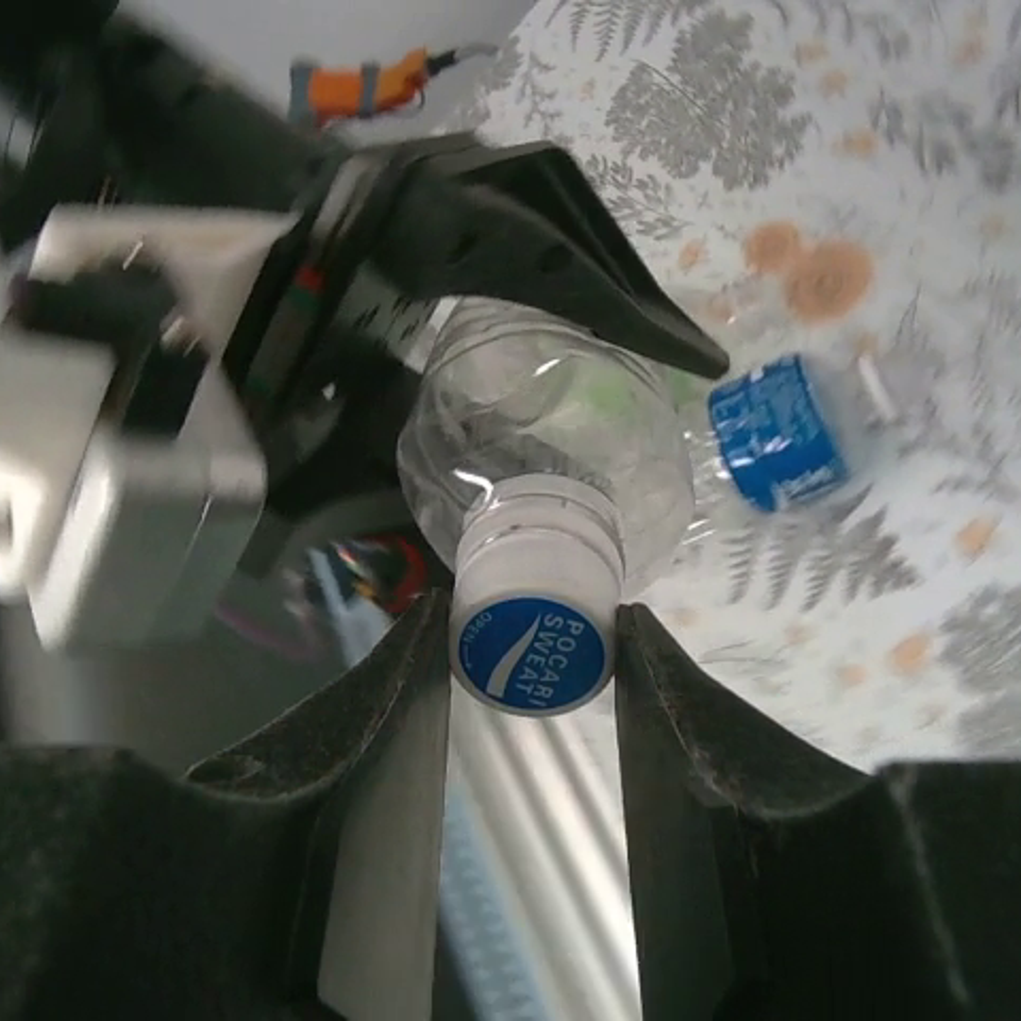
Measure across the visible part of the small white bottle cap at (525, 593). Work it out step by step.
Real size ~ 2.7 cm
Opposite edges: (456, 587), (616, 603)
Apparent size = sqrt((616 - 456)**2 + (603 - 587)**2) = 161 px
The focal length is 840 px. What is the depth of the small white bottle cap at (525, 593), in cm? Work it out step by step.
Depth = focal length * real size / apparent size = 840 * 2.7 / 161 = 14.1 cm
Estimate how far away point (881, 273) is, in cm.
41.5
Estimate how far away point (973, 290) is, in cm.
38.7
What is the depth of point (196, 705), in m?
0.67
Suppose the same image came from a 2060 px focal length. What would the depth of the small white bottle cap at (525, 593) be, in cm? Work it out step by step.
Depth = focal length * real size / apparent size = 2060 * 2.7 / 161 = 34.5 cm
